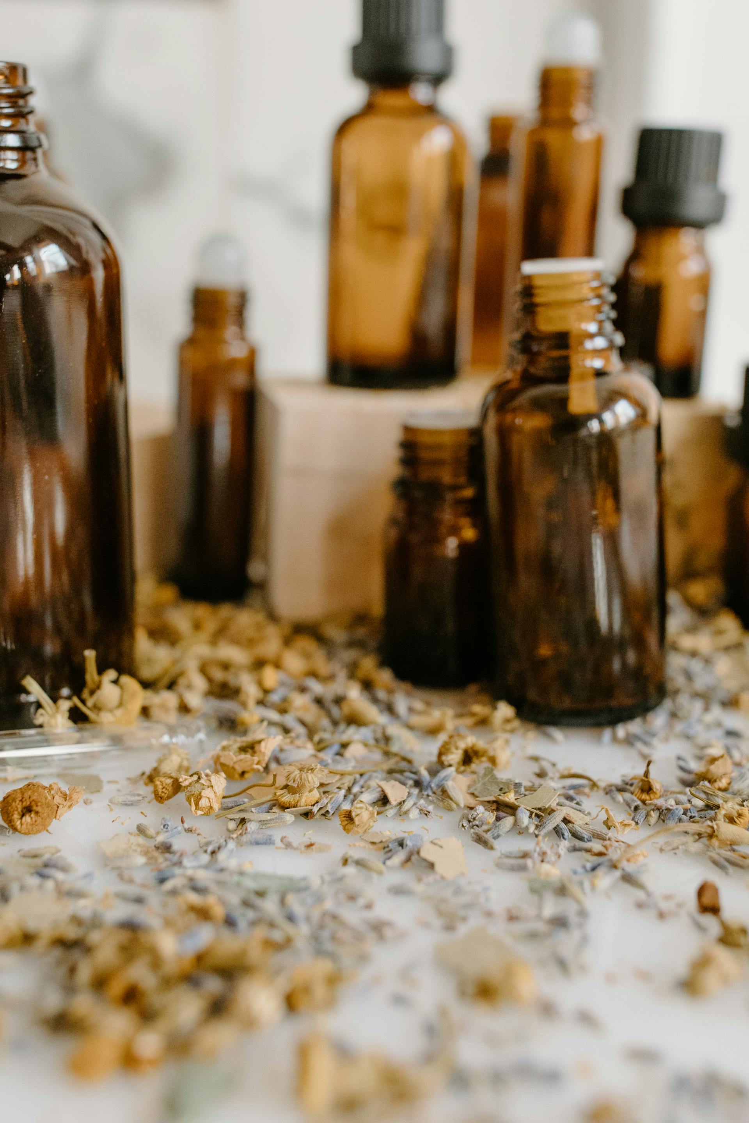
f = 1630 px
The width of the amber glass bottle located at (x=575, y=509) is 3 cm.
The width of the black bottle cap located at (x=676, y=179) is 2 cm.
In camera coordinates, the amber glass bottle located at (x=575, y=509) has a depth of 30 cm.
Between the bottle shoulder located at (x=555, y=403) and the black bottle cap located at (x=676, y=179), the one that comes first in depth is the bottle shoulder.
The true length of the bottle shoulder located at (x=555, y=403), not its pixel size, is 3 cm.
